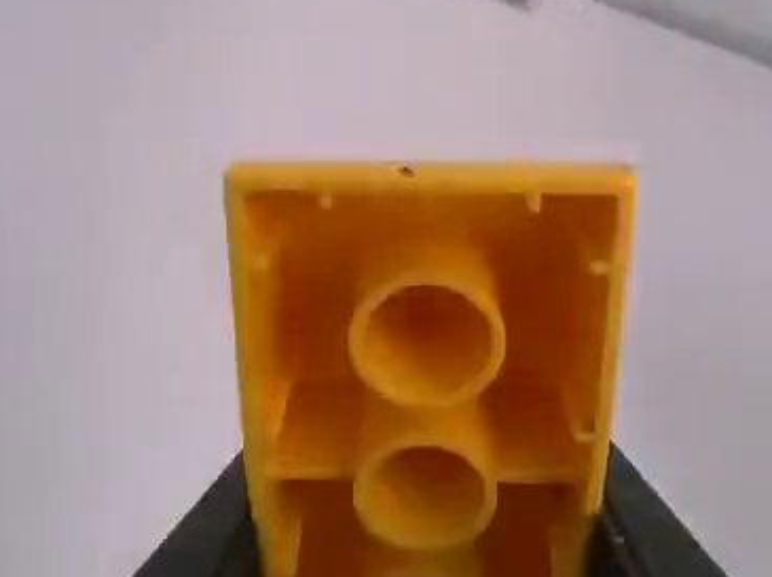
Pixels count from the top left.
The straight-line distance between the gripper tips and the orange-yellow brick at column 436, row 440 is 1.0 in.
